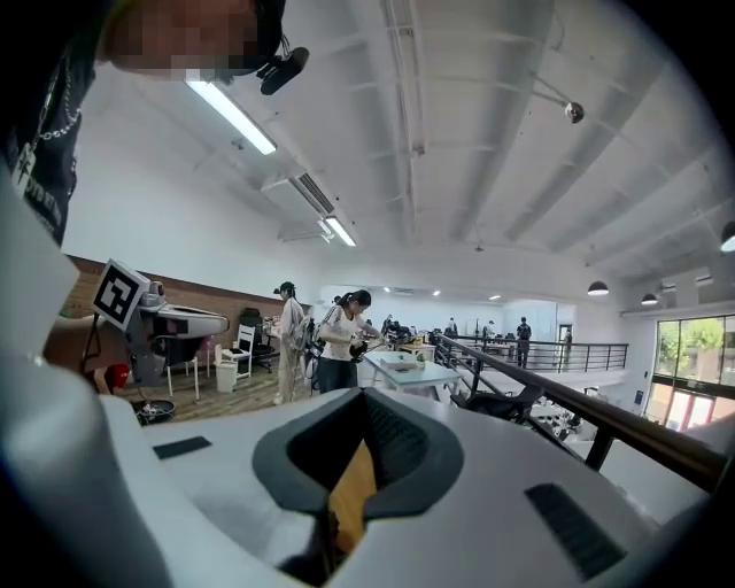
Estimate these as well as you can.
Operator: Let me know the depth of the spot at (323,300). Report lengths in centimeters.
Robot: 515 cm
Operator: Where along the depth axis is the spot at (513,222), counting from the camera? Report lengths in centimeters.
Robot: 283 cm
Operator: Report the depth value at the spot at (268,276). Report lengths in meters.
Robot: 3.26 m
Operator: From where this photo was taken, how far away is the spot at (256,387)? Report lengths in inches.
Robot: 88 in
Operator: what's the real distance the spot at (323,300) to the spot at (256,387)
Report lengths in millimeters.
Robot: 3211 mm
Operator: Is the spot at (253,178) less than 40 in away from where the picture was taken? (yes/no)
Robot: no
